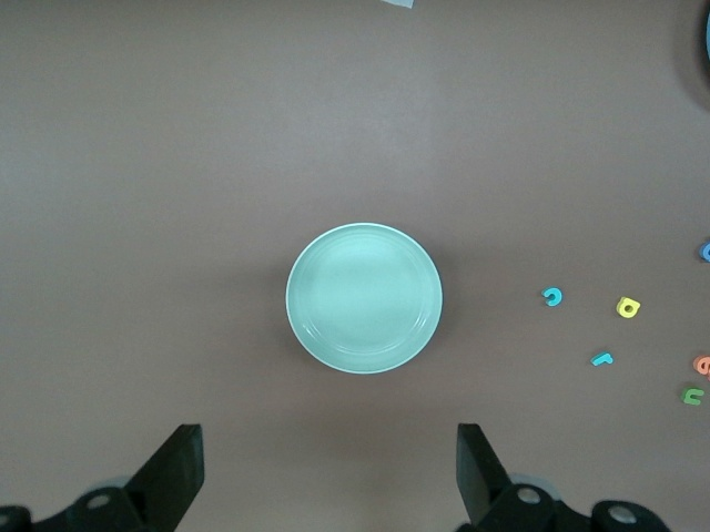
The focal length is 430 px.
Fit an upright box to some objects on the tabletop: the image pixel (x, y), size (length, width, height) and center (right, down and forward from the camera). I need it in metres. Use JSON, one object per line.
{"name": "turquoise plate", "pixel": [362, 297], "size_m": [0.194, 0.190, 0.019], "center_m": [0.011, 0.042, 0.558]}

